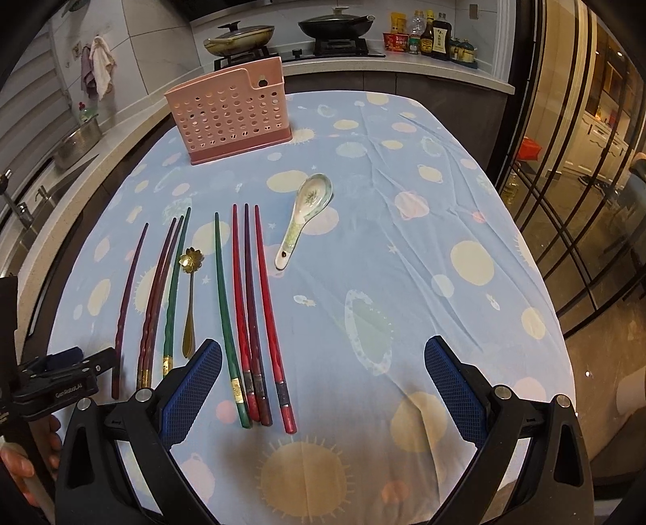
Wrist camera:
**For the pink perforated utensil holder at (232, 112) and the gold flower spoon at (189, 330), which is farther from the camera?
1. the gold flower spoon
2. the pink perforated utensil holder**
2. the pink perforated utensil holder

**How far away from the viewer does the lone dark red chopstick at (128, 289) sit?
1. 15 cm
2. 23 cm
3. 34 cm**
2. 23 cm

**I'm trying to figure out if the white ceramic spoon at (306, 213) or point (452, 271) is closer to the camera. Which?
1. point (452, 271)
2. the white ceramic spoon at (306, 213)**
1. point (452, 271)

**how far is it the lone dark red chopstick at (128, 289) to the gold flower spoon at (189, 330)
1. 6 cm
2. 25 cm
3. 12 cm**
3. 12 cm

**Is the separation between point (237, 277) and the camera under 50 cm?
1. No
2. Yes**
2. Yes

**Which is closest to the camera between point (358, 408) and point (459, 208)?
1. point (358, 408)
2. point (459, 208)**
1. point (358, 408)

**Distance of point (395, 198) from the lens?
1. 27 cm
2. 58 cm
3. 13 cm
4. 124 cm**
1. 27 cm

